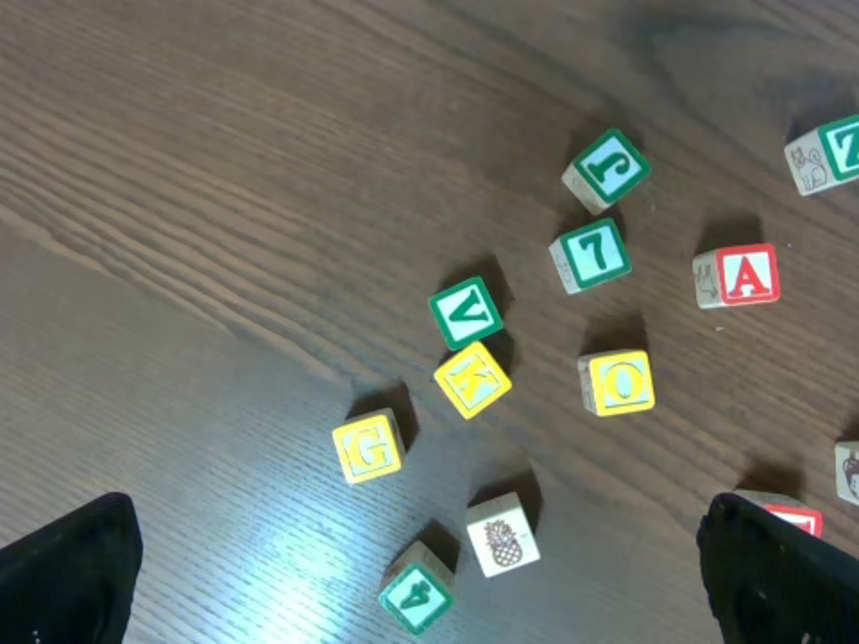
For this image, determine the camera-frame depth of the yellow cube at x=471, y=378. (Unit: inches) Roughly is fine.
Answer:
around 12 inches
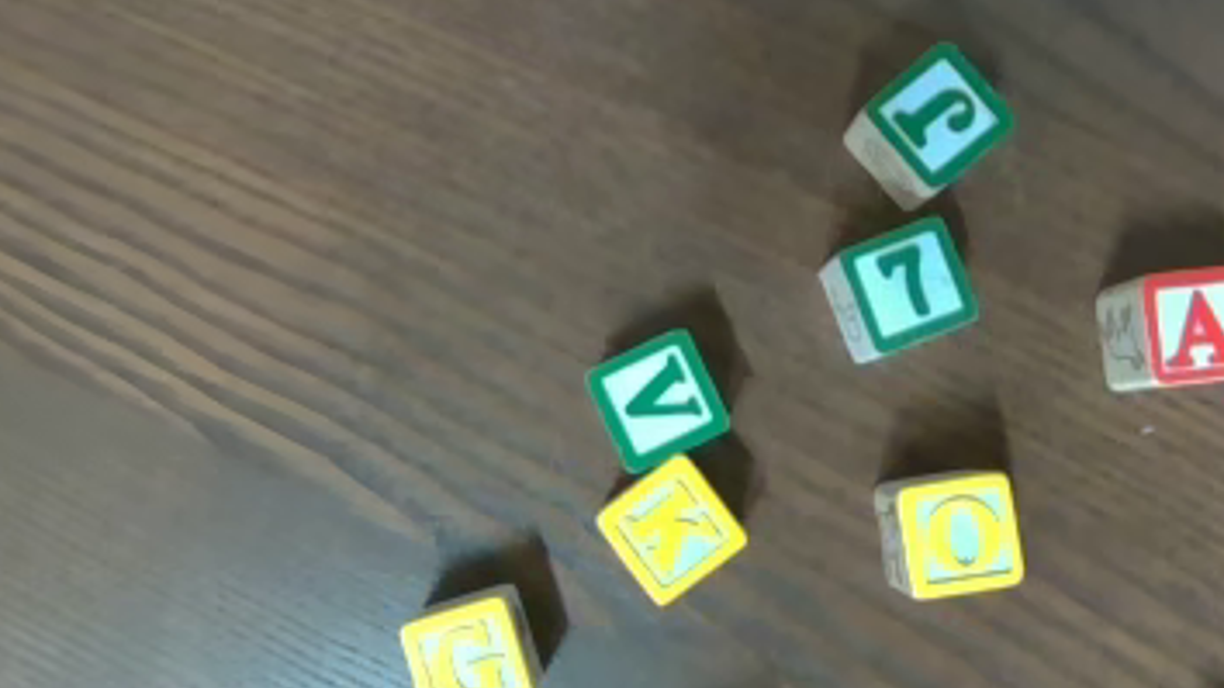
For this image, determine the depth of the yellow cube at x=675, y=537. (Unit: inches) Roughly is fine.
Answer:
around 12 inches
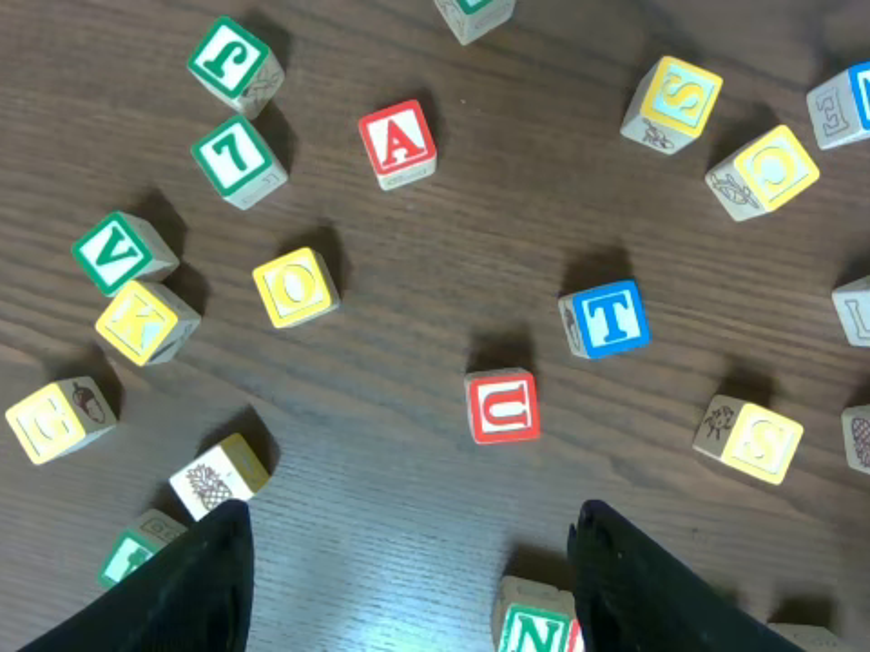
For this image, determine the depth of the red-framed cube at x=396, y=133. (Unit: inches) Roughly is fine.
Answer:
around 11 inches
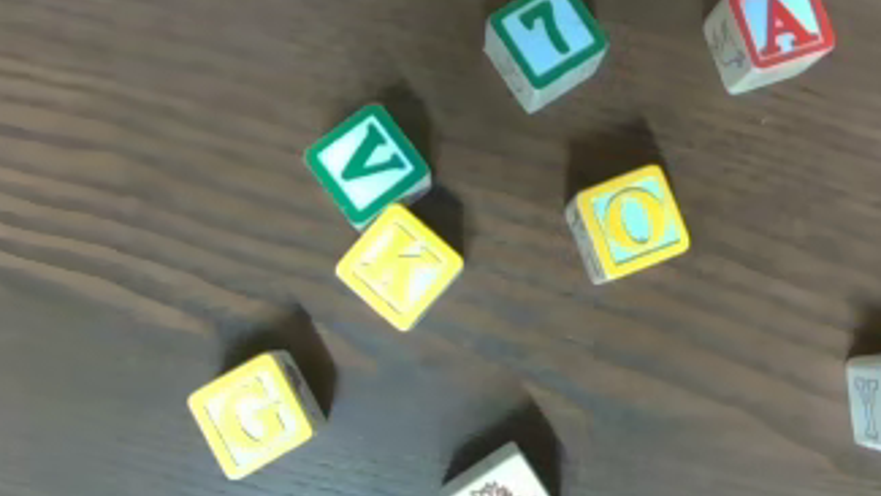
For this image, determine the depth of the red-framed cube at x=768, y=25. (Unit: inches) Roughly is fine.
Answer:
around 11 inches
